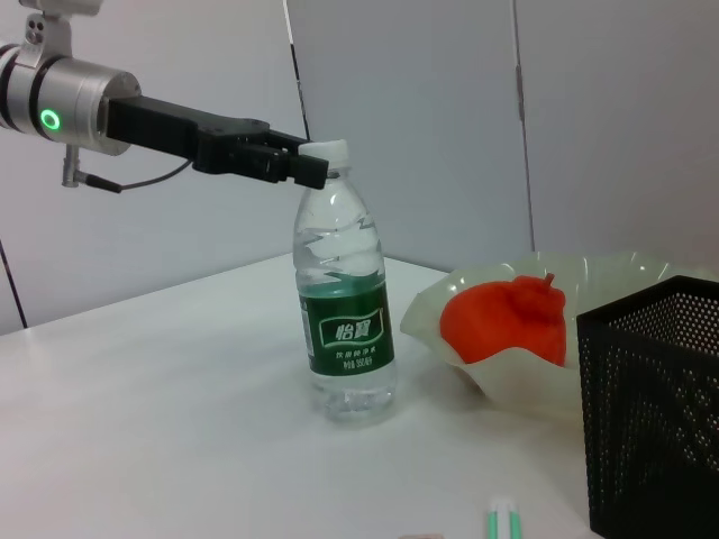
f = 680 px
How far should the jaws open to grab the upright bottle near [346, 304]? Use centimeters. Maybe 6.0 centimeters.
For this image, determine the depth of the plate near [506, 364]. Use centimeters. Estimated at 40.2 centimeters.
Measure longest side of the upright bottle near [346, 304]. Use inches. 7.1 inches or so.
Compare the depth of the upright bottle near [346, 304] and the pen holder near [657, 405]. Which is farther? The upright bottle, it's more distant.
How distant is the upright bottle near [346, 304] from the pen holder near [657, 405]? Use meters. About 0.208 meters.
